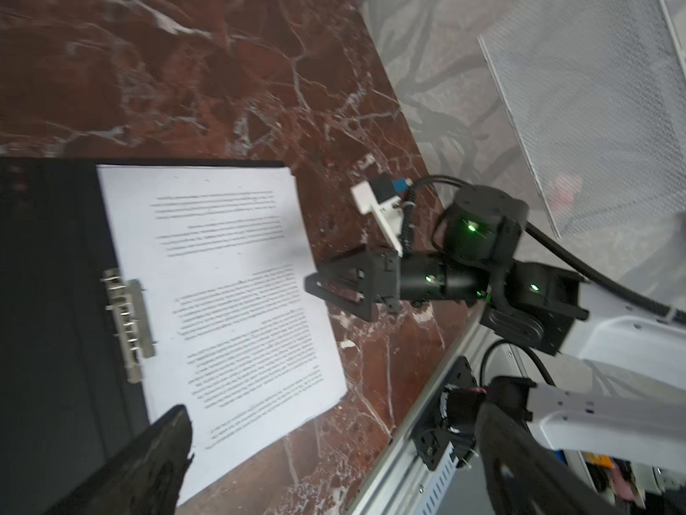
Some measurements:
the surface at (85,26) depth (from camera) (metres): 0.289
the surface at (463,74) vs the surface at (602,442) depth delta (metres): 0.245
the surface at (176,374) depth value (metres): 0.278
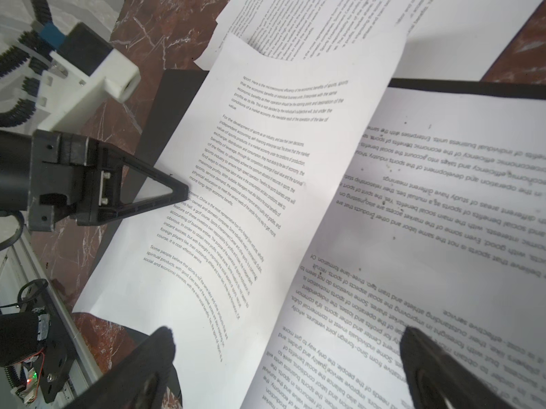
the surface at (124,14) depth (from camera) (metres): 0.496
the surface at (278,201) vs the surface at (429,181) depth delta (metres): 0.044
the surface at (359,379) depth value (metres): 0.143
